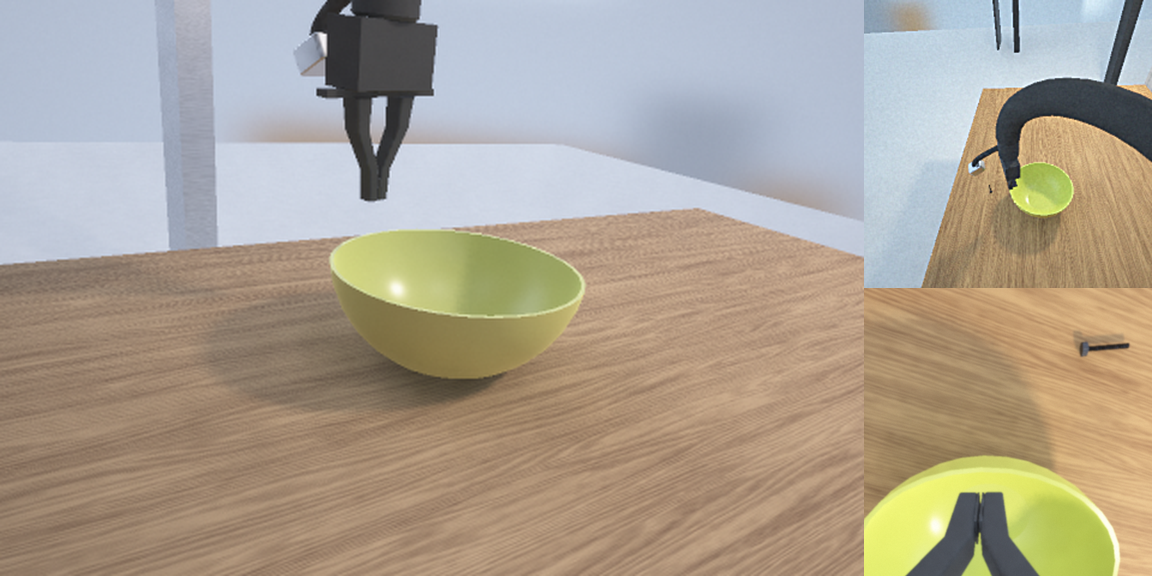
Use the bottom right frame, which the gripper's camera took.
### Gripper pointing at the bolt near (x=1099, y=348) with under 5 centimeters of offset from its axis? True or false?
False

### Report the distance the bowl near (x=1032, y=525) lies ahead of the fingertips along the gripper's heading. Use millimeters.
Approximately 99 millimeters.

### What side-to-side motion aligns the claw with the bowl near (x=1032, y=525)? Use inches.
That's 1.6 inches to the right.

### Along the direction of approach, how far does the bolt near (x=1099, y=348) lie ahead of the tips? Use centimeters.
About 10.3 centimeters along the axis.

